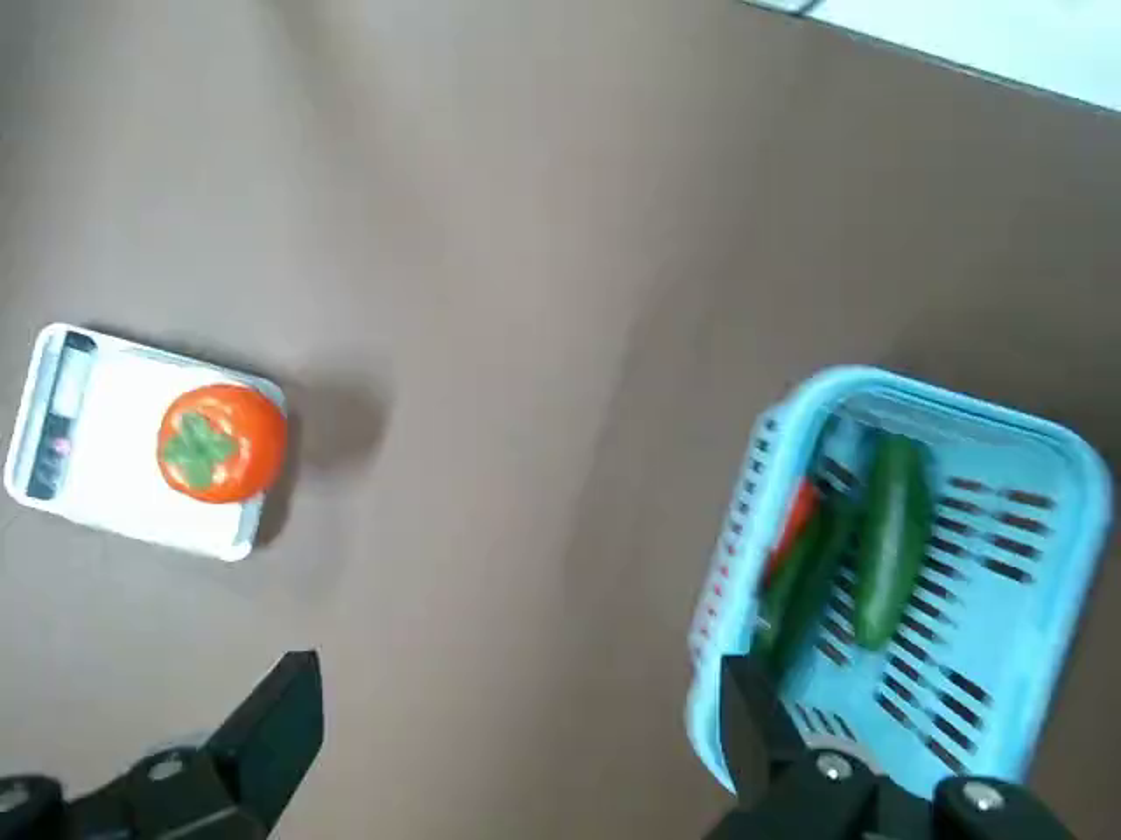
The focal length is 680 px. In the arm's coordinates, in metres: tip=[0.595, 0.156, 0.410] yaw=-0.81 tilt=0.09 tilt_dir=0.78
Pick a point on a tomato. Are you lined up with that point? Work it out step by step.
Tomato: pixel (219, 445)
Where the gripper would land: (555, 479)
Error right in the picture ≈ -0.224 m
Error up in the picture ≈ 0.035 m
Picture right, in the arm's axes = (cos(yaw), sin(yaw)) = (cos(-0.81), sin(-0.81)) = (0.689, -0.724)
Picture up, in the arm's axes = (-sin(yaw), cos(yaw)) = (0.724, 0.689)
Move = error right × picture right + error up × picture up = -0.224 × (0.689, -0.724) + 0.035 × (0.724, 0.689) = (-0.129, 0.186) m
New position = tip + move = (0.595, 0.156) + (-0.129, 0.186) = (0.466, 0.342) m
Distance to move = √((-0.129)² + 0.186²) = 0.226 m
Lined up (within 0.02 m)? 0.226 ≥ 0.02, so no
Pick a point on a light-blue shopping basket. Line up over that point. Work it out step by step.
Light-blue shopping basket: pixel (916, 394)
Where the gripper would land: (555, 479)
Error right in the picture ≈ 0.220 m
Error up in the picture ≈ 0.064 m
Picture right, in the arm's axes = (cos(yaw), sin(yaw)) = (cos(-0.81), sin(-0.81)) = (0.689, -0.724)
Picture up, in the arm's axes = (-sin(yaw), cos(yaw)) = (0.724, 0.689)
Move = error right × picture right + error up × picture up = 0.220 × (0.689, -0.724) + 0.064 × (0.724, 0.689) = (0.198, -0.115) m
New position = tip + move = (0.595, 0.156) + (0.198, -0.115) = (0.793, 0.041) m
Distance to move = √(0.198² + (-0.115)²) = 0.229 m
Lined up before moving (within 0.02 m)? 0.229 ≥ 0.02, so no
